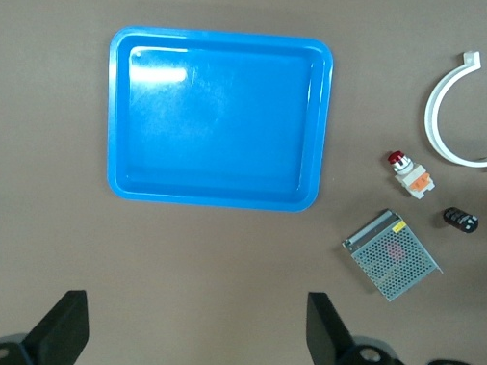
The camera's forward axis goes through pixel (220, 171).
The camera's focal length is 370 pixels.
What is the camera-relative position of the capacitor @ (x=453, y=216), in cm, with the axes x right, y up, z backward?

(37.5, -7.1, -59.5)

